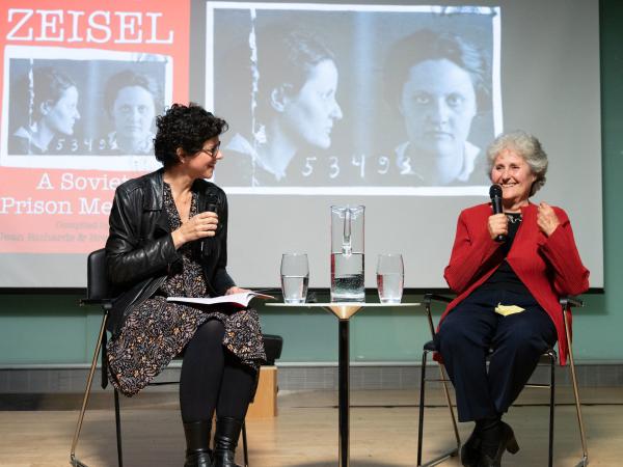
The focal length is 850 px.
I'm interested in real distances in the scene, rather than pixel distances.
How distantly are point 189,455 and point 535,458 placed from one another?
1280mm

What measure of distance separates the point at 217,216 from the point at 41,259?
2.03 metres

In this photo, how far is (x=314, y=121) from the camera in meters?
4.48

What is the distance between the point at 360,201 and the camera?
4.46 m

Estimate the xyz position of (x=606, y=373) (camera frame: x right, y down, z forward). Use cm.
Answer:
(158, 75, 455)

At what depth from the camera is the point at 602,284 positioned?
4520mm

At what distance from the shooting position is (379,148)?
449 centimetres

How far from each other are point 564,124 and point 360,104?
43.1 inches

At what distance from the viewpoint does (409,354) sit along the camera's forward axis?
4.59 m

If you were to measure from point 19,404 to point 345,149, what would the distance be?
2098mm

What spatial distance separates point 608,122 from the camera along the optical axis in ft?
15.3

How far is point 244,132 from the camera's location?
4441mm

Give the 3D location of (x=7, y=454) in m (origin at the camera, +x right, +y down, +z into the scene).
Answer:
(-1.09, 0.79, 3.04)

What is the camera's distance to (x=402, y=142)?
14.8ft

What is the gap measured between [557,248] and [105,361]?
1472 millimetres

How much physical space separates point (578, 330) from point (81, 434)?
2694 mm

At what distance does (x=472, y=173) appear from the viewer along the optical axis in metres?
4.49

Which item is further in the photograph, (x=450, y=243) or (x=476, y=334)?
(x=450, y=243)

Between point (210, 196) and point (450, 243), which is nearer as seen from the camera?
point (210, 196)

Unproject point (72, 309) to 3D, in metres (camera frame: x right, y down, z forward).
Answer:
(-1.26, 0.40, 4.48)

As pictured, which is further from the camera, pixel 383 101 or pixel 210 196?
pixel 383 101
